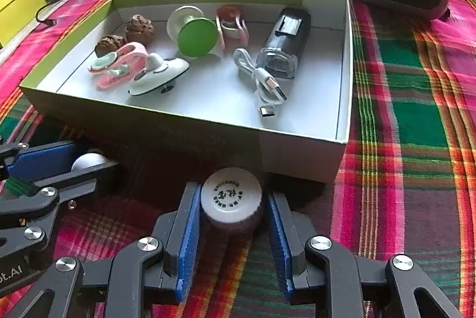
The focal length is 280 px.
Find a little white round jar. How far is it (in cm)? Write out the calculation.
Position in the image: (231, 196)
Edge pixels: (230, 167), (233, 232)
Size in the image = √((233 - 230)² + (232 - 167)²) = 65 px
True size ≈ 2.8 cm
Distance from the camera = focal length × true size / size in the image = 280 × 2.8 / 65 = 12.1 cm
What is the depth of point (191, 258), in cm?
8.3
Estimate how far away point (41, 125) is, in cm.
19.9
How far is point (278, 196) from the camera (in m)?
0.107
